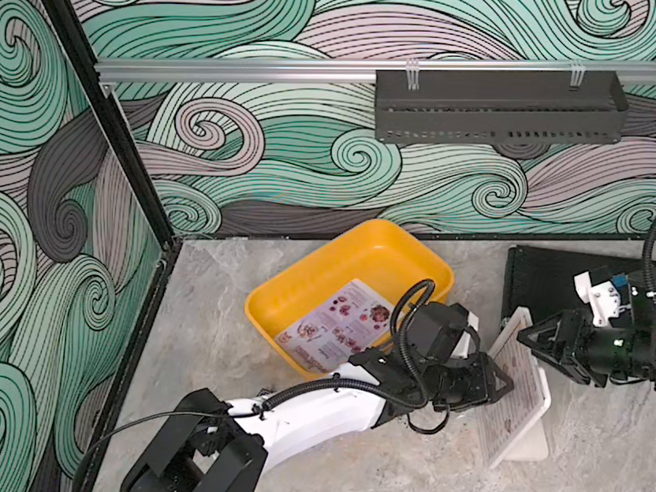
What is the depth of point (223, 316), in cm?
110.6
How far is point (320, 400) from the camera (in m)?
0.562
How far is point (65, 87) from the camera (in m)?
0.932
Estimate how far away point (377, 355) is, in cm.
67.6
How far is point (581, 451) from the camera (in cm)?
93.0
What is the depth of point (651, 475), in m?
0.906
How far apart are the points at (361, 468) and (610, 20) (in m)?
0.827
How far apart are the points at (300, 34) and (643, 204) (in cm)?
77.4
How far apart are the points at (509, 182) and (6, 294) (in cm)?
88.8
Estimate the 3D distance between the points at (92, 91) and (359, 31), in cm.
47.1
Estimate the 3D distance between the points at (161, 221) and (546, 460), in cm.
90.7
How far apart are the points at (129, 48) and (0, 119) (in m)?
0.258
